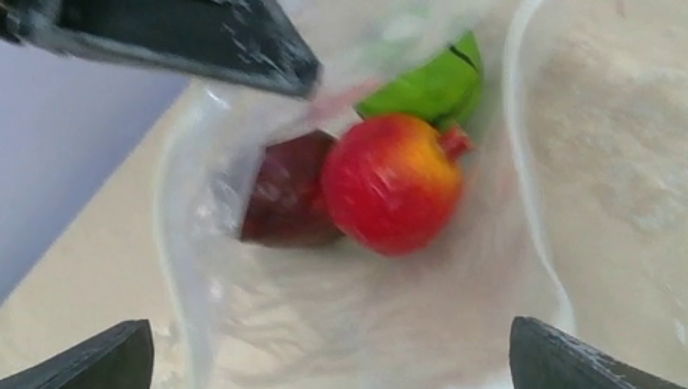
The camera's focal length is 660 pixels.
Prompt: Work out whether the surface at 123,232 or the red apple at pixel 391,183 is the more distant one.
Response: the surface at 123,232

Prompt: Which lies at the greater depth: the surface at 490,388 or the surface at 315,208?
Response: the surface at 315,208

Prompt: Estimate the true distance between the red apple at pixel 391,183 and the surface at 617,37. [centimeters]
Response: 17.0 cm

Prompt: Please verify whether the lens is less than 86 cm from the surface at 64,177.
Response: yes

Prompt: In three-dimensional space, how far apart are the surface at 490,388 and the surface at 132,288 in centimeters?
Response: 29.8 cm

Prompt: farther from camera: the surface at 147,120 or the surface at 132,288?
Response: the surface at 147,120

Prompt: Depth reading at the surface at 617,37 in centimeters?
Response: 38.3 cm

